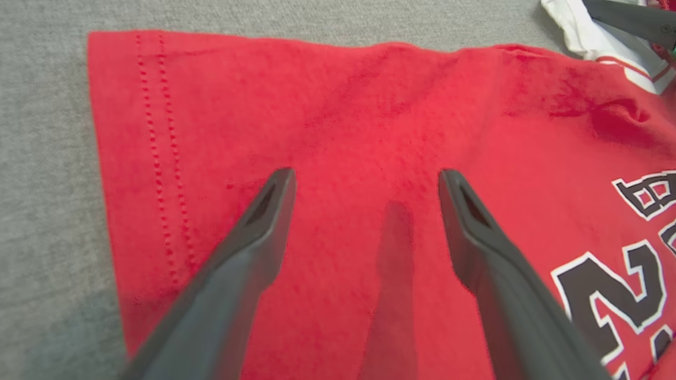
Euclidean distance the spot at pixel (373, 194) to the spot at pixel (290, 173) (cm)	3.5
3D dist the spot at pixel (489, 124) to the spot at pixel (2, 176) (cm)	16.5
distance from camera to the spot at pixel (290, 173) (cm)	9.9
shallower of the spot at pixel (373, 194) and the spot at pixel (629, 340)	spot at pixel (373, 194)
